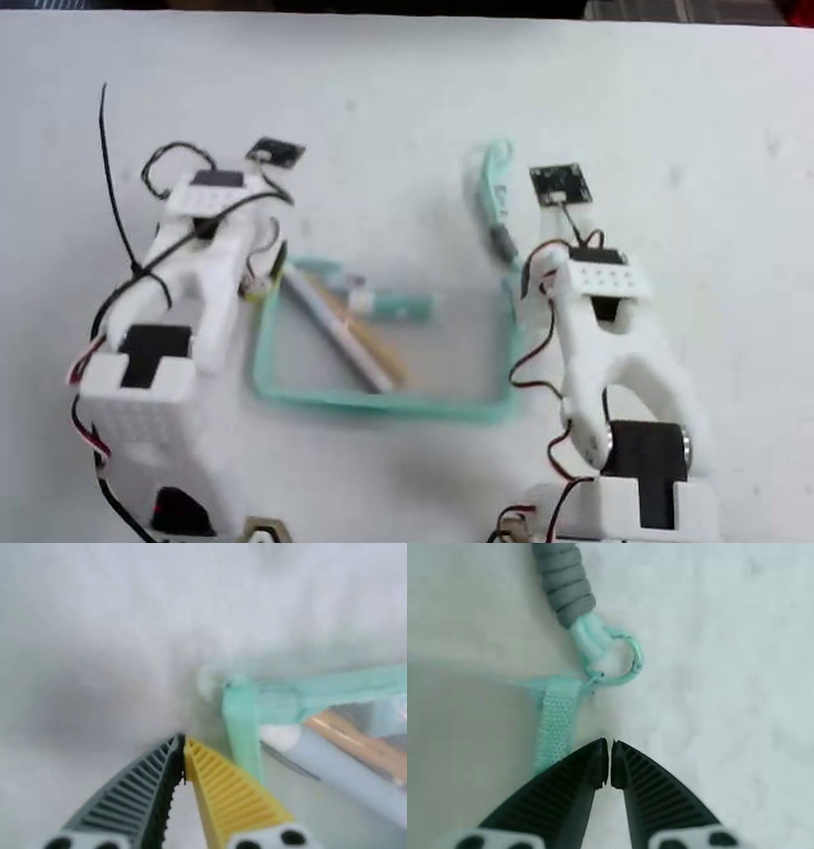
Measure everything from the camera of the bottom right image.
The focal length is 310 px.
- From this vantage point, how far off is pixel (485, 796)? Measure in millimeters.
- I'd estimate 150 mm.
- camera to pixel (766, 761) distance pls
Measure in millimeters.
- That's 178 mm.
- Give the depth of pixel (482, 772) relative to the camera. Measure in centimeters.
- Roughly 14.7 cm.
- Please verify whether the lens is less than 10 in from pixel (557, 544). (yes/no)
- yes
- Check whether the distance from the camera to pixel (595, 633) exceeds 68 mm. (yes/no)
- yes
